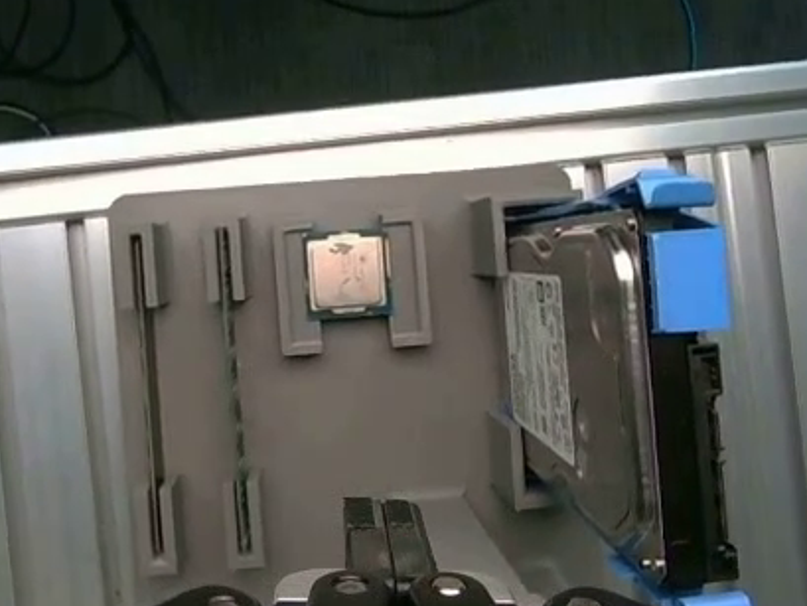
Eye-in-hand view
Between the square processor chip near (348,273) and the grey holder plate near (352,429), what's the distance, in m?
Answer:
0.070
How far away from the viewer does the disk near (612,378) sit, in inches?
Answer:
8.5
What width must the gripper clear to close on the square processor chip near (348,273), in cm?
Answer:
3.3
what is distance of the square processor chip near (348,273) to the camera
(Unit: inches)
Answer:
13.2
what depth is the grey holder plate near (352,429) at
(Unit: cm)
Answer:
34.4
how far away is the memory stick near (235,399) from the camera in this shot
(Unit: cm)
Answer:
33.9
